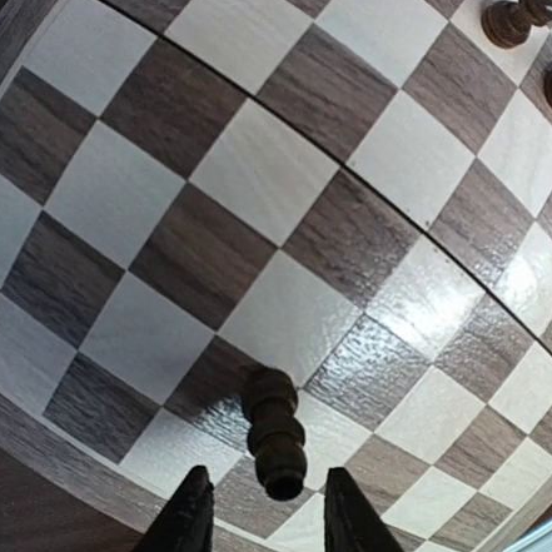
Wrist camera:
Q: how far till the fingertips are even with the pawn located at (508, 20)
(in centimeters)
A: 5.5 cm ahead.
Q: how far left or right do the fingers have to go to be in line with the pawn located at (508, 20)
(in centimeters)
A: Looks like 7.0 cm to the right.
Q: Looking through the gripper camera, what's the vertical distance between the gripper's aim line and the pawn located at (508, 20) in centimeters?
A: Offset is 11.4 cm up.
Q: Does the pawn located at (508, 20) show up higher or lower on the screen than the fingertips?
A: In the camera image, the pawn located at (508, 20) appears higher than the fingertips.
